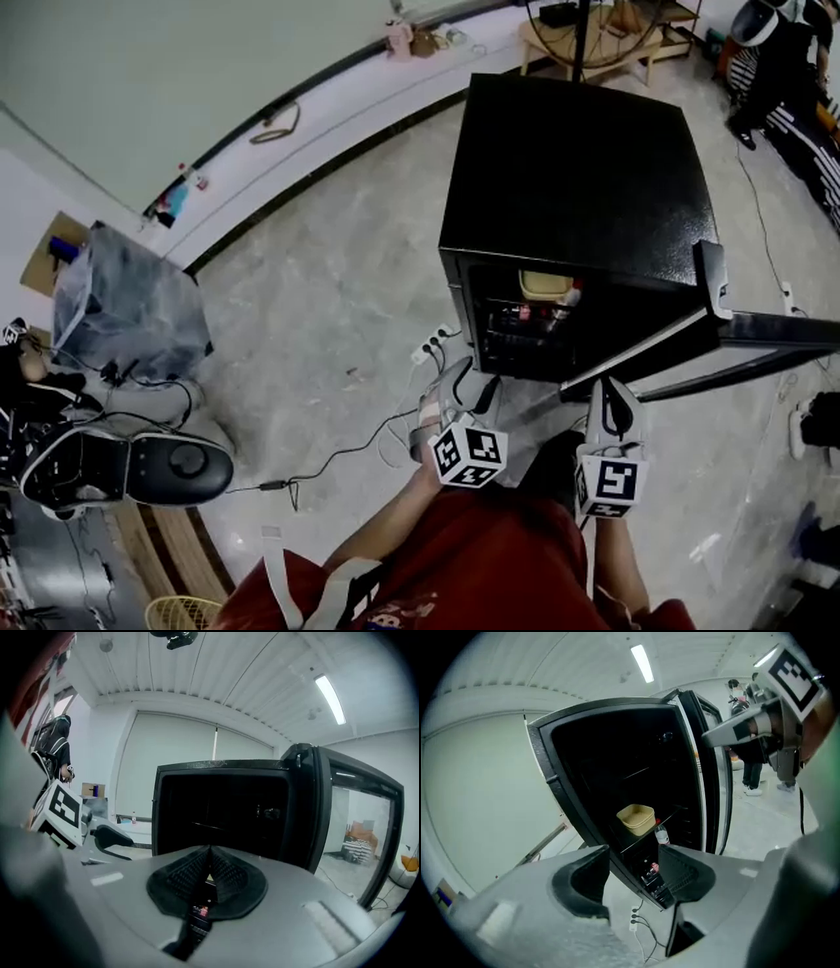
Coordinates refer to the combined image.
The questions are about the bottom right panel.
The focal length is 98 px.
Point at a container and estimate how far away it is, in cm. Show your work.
Pixel: (635, 819)
Endpoints: (625, 827), (650, 807)
Size in the image = sqrt((650 - 625)^2 + (827 - 807)^2) = 32 px
True size ≈ 13.0 cm
Depth = focal length * true size / size in the image = 98 * 13.0 / 32 = 39.8 cm
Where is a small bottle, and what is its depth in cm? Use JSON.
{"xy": [662, 833], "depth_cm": 48.6}
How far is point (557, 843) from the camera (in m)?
1.029
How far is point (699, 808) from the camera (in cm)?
32.4
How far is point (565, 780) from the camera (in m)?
0.142
